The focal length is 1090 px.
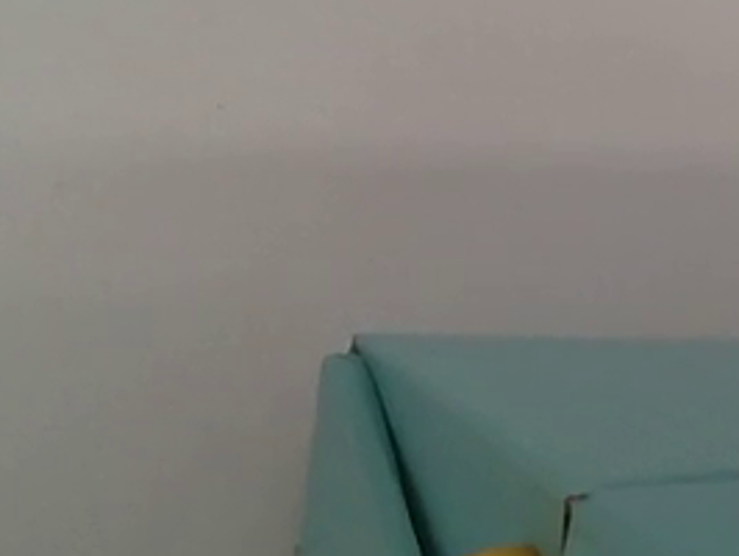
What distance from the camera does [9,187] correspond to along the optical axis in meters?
0.20

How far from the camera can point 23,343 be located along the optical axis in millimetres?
188

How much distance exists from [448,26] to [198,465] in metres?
0.11

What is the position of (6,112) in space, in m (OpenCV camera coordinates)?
(-0.064, -0.030, 0.205)

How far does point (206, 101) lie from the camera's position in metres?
0.21

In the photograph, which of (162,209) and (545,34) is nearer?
(162,209)

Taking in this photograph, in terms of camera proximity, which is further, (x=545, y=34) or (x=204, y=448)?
(x=545, y=34)

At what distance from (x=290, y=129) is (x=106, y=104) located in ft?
0.11

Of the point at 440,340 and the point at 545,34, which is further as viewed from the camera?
the point at 545,34

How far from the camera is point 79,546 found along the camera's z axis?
0.18 meters

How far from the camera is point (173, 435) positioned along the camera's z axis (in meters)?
0.19

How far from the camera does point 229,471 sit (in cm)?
18.5

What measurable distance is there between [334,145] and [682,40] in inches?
3.54

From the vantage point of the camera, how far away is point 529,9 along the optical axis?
0.24 m

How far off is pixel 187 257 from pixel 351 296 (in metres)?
0.03

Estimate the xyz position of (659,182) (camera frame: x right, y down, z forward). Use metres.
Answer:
(0.062, -0.020, 0.227)

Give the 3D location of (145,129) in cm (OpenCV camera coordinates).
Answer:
(-4.1, -2.8, 20.9)

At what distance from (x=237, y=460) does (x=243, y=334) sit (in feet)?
0.07

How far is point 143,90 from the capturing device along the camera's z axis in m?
0.21

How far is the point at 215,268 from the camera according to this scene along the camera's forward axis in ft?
0.66
